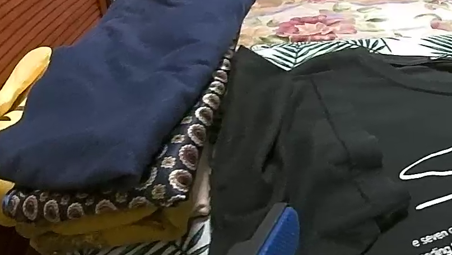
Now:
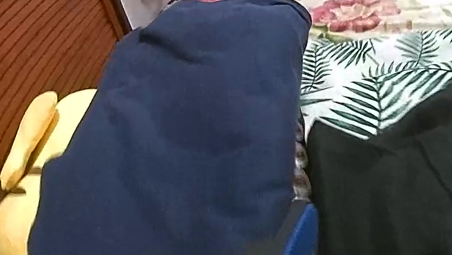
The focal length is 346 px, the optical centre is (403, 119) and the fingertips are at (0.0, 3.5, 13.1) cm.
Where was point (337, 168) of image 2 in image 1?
[246, 72]
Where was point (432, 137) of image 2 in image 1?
[323, 76]
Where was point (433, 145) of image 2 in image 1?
[323, 80]
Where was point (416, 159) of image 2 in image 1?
[307, 87]
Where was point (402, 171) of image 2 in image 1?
[294, 92]
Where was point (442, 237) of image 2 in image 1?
[308, 131]
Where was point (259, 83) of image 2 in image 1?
[209, 17]
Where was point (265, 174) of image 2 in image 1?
[199, 57]
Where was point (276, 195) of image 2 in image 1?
[203, 68]
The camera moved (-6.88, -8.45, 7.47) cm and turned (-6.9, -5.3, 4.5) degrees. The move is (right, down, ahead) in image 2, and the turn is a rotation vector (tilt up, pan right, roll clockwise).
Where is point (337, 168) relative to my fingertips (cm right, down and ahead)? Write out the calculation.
Same point in image 1: (246, 72)
Lens distortion: large, but it mostly cancels out here
Without the rotation = (246, 72) rotated by (6.9, 5.3, -4.5) degrees = (276, 42)
Shift in y = 42 - 168 = -126 px
Pixels from centre = 42 - 119 = -77 px
Depth = (focal length * move down - pixels from centre * move ahead) / shift = (346 * (-8.45) - (-77) * 7.47) / (-126) = (-2923.7 - (-575.19)) / (-126) = -2348.51 / (-126) = 18.6 cm
Right of the camera = (x - centre x) * depth / focal length = (337 - 403) * 18.6 / 346 = -3.5 cm
Down from the camera = (y - centre y) * depth / focal length = (168 - 119) * 18.6 / 346 = 2.6 cm
Offset = (right, down, depth) - fingertips = (-3.5, 2.6, 18.6) - (0.0, 3.5, 13.1) = (-3.5, -0.9, 5.5) cm
If I closed now, would that point be between the fingertips? no
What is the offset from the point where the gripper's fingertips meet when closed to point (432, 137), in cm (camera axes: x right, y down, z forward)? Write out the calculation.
Same point in image 1: (323, 76)
Lens distortion: small
Without the rotation = (323, 76) rotated by (6.9, 5.3, -4.5) degrees = (350, 39)
Shift in y = 39 - 137 = -98 px
Pixels from centre = 39 - 119 = -80 px
Depth = (focal length * move down - pixels from centre * move ahead) / shift = (346 * (-8.45) - (-80) * 7.47) / (-98) = (-2923.7 - (-597.6)) / (-98) = -2326.1 / (-98) = 23.7 cm
Right of the camera = (x - centre x) * depth / focal length = (432 - 403) * 23.7 / 346 = 2.0 cm
Down from the camera = (y - centre y) * depth / focal length = (137 - 119) * 23.7 / 346 = 1.2 cm
Offset = (right, down, depth) - fingertips = (2.0, 1.2, 23.7) - (0.0, 3.5, 13.1) = (2.0, -2.3, 10.6) cm
If I closed now, would that point be between the fingertips? no
